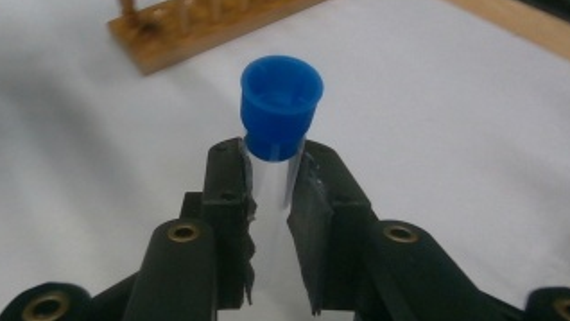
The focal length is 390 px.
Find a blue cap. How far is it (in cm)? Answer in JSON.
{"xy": [282, 106], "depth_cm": 7.0}
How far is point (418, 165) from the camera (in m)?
0.258
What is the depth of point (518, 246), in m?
0.221
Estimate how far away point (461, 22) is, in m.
0.358
